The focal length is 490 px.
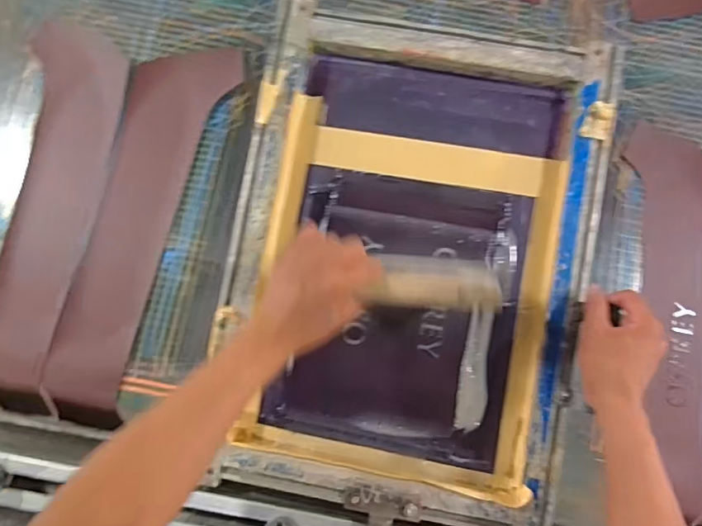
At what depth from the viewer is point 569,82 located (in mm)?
547

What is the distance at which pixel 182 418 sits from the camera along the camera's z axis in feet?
1.195

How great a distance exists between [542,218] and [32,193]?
59.9 centimetres

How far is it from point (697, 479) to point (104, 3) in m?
0.921

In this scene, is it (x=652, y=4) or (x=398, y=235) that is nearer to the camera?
(x=398, y=235)

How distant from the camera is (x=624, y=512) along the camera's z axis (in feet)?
1.196

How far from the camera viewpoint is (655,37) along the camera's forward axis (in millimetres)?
631

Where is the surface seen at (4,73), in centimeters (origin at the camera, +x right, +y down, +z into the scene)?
(-41.7, -22.8, 65.7)

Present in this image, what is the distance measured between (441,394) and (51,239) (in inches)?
19.39

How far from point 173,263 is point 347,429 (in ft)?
0.926

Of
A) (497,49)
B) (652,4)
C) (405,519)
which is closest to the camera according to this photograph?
(405,519)

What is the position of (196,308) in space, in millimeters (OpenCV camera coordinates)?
(-178, 55, 592)

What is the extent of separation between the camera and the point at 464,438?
1.692ft

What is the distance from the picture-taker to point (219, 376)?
38.4 cm

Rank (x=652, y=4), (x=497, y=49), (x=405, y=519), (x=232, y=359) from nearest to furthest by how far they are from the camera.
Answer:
1. (x=232, y=359)
2. (x=405, y=519)
3. (x=497, y=49)
4. (x=652, y=4)

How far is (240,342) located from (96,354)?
0.270 m

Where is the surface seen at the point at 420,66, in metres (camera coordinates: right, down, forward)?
(0.083, -0.225, 0.578)

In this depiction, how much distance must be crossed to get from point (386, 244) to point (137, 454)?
1.052 feet

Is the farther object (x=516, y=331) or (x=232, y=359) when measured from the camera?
(x=516, y=331)

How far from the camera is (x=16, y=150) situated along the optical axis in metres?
0.636

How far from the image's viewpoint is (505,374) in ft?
1.710

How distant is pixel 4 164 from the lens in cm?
63.2
